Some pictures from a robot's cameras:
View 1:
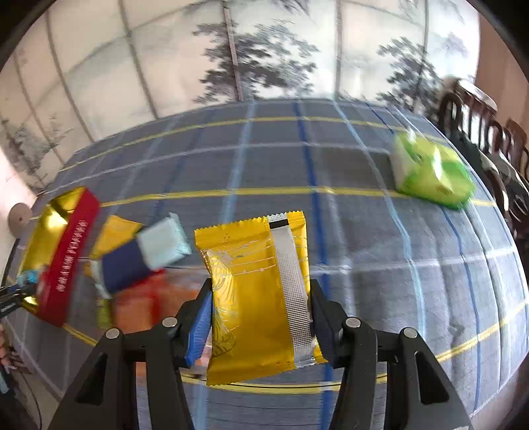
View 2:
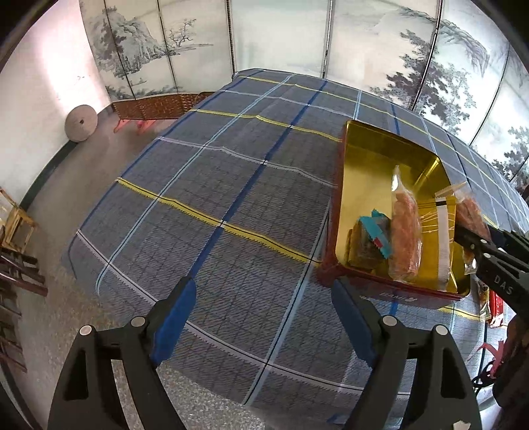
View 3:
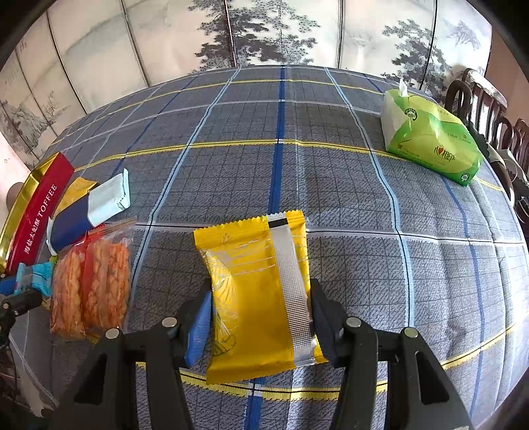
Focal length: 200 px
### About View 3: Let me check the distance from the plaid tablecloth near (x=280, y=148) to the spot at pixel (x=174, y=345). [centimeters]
18.8 cm

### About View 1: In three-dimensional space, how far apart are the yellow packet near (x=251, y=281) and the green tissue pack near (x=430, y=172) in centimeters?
26.2 cm

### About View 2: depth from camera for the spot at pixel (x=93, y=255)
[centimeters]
19.5 cm

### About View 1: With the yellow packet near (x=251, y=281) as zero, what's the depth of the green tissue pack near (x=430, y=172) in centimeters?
8.0 cm

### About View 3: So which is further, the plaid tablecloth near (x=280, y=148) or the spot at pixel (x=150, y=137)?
the spot at pixel (x=150, y=137)

